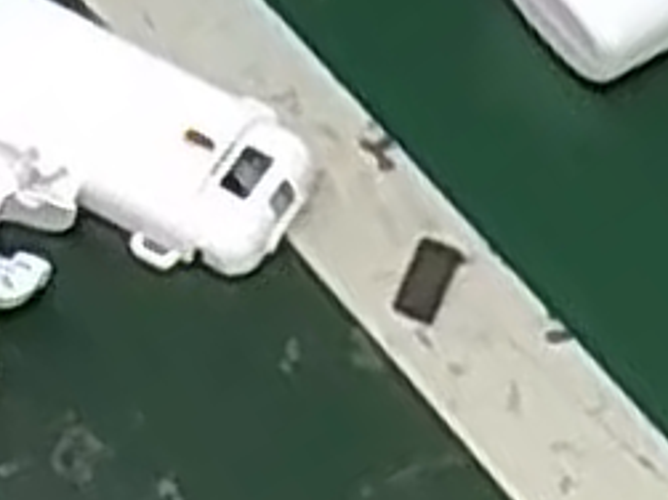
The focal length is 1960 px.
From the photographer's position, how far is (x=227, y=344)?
0.45 meters

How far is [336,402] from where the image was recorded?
0.45 m

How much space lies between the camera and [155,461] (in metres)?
0.43

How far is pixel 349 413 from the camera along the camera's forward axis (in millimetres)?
448

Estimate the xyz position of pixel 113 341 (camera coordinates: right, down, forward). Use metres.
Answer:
(-0.051, 0.021, 0.450)

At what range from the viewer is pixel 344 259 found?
0.47 meters

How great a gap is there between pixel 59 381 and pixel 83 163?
53mm

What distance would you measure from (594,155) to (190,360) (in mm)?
254

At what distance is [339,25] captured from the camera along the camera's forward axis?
640mm

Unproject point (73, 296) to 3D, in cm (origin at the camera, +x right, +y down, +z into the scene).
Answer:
(-6.1, 1.1, 45.4)

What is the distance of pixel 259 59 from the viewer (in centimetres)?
49.5

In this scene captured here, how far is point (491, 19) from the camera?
0.64 m

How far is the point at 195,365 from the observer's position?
449 mm

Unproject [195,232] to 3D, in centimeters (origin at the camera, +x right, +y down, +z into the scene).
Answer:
(-3.3, -0.4, 46.2)

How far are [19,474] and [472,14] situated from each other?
0.27 meters
